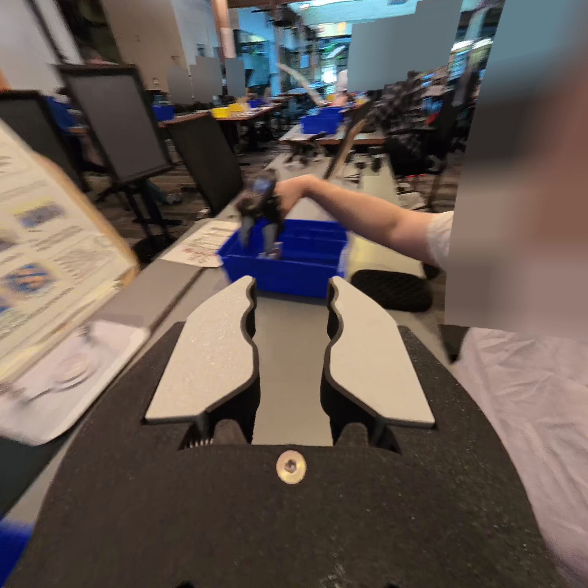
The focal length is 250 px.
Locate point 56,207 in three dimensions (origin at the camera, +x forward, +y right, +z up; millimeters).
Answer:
(371, -358, 130)

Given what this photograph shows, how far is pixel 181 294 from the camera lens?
0.615 metres

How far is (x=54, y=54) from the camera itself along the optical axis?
4.422 ft

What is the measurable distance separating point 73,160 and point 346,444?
1289 millimetres

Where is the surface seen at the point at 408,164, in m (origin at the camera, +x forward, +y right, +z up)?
(2.080, 0.970, 1.088)

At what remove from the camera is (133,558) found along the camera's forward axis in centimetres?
3.8

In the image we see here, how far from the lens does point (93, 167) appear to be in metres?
2.591

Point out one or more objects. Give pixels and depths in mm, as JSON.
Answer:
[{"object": "bin", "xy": [286, 277], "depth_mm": 556}]

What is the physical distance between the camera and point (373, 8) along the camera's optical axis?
476.3cm

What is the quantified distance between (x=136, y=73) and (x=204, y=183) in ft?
1.583

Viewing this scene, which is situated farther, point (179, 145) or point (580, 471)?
point (179, 145)

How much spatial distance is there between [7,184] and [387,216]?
0.609 metres

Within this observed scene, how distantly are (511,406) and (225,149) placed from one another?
1649 mm

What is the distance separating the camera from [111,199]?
329.0 cm

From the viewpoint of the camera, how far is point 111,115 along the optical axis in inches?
30.06

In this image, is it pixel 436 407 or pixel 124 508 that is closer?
pixel 124 508

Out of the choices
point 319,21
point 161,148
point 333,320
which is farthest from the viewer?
point 319,21

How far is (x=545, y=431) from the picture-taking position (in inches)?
10.76
